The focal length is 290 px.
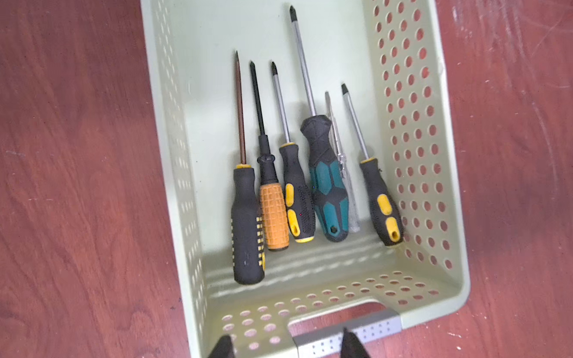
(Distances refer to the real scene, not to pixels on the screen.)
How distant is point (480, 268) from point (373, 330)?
0.202 m

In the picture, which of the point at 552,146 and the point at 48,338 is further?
the point at 552,146

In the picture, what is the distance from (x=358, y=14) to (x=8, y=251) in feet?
1.208

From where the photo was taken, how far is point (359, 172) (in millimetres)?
297

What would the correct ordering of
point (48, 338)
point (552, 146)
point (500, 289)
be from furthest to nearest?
point (552, 146) > point (500, 289) > point (48, 338)

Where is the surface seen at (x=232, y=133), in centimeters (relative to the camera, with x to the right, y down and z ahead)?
(-5.0, -3.9, 27.0)

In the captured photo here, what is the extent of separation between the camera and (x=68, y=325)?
238 mm

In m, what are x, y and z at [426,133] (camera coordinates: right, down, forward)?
(0.120, -0.037, 0.246)

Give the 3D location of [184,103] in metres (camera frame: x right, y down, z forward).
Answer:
(-0.090, -0.063, 0.261)

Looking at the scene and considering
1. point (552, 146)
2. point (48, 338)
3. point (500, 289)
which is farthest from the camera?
point (552, 146)

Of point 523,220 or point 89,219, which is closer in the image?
point 89,219

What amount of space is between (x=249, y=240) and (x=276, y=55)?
0.165 metres

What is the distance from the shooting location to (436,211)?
0.799 feet

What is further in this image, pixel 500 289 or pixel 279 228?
pixel 500 289

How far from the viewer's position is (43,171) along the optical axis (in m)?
0.237

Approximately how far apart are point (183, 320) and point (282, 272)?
95 millimetres

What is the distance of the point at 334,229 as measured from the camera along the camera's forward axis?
26.3 cm

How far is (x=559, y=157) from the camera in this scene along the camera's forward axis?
0.364 meters

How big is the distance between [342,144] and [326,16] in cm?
12.3

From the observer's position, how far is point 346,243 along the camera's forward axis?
0.293 m

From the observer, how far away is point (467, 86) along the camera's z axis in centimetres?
33.5

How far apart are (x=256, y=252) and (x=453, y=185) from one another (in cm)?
16.5

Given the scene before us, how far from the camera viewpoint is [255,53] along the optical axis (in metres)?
0.277
